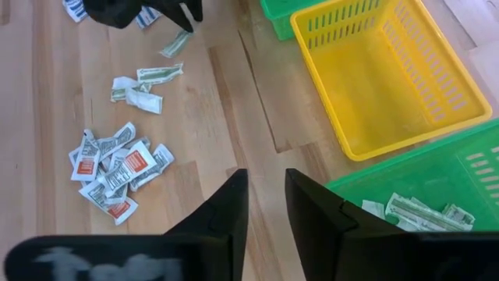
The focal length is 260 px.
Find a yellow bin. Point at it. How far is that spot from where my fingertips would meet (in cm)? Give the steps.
Where the fingertips would meet: pixel (272, 182), depth ~ 10.9 cm
Yellow bin: pixel (402, 97), depth ~ 25.8 cm
Forward = object depth - fingertip depth = 25.8 - 10.9 = 14.9 cm
Right of the fingertips ~ 14.8 cm
Down from the fingertips ~ -6.1 cm
Distance = sqrt(forward**2 + right**2 + down**2) = sqrt(14.9**2 + 14.8**2 + (-6.1)**2) = 21.9 cm
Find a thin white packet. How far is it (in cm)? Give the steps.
Pixel: (139, 162)
Opposite edges: (103, 184), (148, 152)
Size in pixels = sqrt((148 - 103)**2 + (184 - 152)**2) = 55 px
Actual size ~ 6.0 cm
Depth = focal length * actual size / size in pixels = 260 * 6.0 / 55 = 28.4 cm
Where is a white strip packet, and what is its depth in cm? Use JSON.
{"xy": [111, 144], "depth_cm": 29.6}
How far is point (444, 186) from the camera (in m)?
0.230
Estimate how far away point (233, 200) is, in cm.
7.5
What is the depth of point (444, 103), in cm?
22.6
